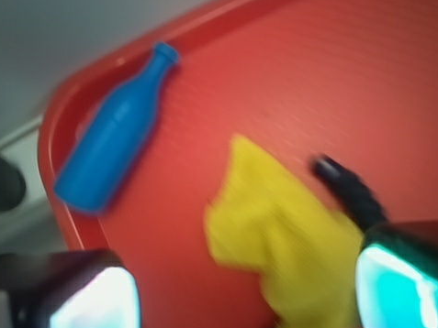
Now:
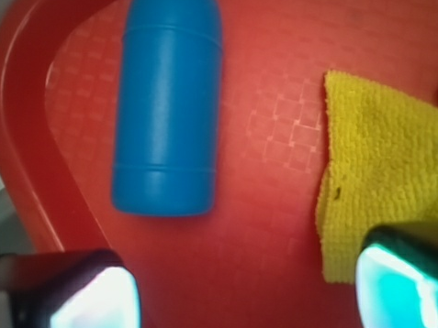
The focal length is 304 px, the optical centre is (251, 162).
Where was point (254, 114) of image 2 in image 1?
[201, 170]
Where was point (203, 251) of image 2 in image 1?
[163, 251]
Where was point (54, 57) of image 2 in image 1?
[81, 121]
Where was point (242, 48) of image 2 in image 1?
[198, 128]
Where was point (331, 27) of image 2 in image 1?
[253, 120]
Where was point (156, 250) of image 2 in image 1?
[134, 248]
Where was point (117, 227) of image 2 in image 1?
[112, 232]
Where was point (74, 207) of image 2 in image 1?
[87, 217]
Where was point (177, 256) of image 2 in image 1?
[147, 252]
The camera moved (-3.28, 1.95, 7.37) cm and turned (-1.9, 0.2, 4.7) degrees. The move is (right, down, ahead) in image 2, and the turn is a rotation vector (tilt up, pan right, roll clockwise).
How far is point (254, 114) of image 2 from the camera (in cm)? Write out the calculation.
Match in image 1: (201, 170)
Lens distortion: small
Corrected for the turn = (201, 170) rotated by (1.9, -0.2, -4.7) degrees = (200, 164)
Shift in x = 200 - 254 = -54 px
Pixels from centre = 200 - 251 = -51 px
Depth = (focal length * move right - pixels from centre * move ahead) / shift = (304 * (-3.28) - (-51) * 7.37) / (-54) = (-997.12 - (-375.87)) / (-54) = -621.25 / (-54) = 11.5 cm
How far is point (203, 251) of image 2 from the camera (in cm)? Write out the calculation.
Match in image 1: (163, 251)
Lens distortion: small
Corrected for the turn = (163, 251) rotated by (1.9, -0.2, -4.7) degrees = (170, 247)
Shift in x = 170 - 203 = -33 px
Pixels from centre = 170 - 251 = -81 px
Depth = (focal length * move right - pixels from centre * move ahead) / shift = (304 * (-3.28) - (-81) * 7.37) / (-33) = (-997.12 - (-596.97)) / (-33) = -400.15 / (-33) = 12.1 cm
